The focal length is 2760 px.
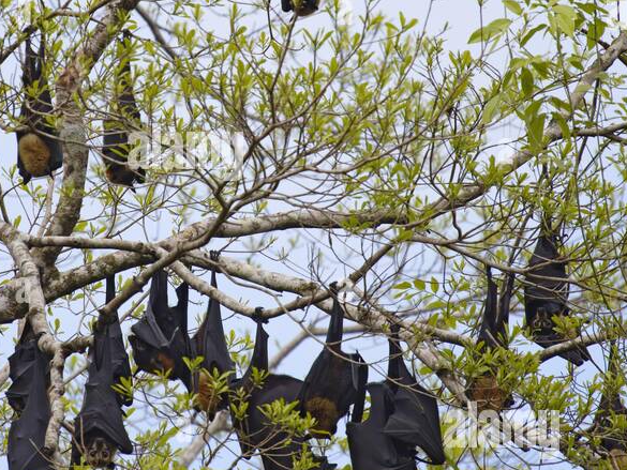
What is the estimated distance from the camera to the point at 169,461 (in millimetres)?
11645

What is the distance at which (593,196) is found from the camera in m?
13.0

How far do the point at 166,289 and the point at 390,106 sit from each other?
309cm

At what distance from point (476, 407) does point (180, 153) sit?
5.97ft

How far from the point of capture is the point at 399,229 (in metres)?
12.2

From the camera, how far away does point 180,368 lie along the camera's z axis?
15.0 m

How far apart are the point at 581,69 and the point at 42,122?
460cm

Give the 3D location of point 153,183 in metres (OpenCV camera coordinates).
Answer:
(-0.82, -0.26, 14.17)

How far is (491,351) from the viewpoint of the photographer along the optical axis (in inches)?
485

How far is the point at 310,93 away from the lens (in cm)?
1207

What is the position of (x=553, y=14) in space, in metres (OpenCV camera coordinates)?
(0.92, -0.85, 10.62)

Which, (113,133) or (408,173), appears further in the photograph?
(113,133)

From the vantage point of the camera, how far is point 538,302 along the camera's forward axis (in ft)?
47.2

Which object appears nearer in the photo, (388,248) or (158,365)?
(388,248)

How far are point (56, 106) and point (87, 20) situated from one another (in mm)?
646

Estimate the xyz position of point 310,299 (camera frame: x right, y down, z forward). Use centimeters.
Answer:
(-2, 30, 1305)

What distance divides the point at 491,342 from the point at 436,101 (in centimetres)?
150

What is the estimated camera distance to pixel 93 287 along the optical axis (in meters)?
16.6

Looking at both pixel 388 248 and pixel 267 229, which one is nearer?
pixel 388 248

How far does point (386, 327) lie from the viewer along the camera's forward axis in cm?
1347

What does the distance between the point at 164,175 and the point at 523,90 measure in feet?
11.6
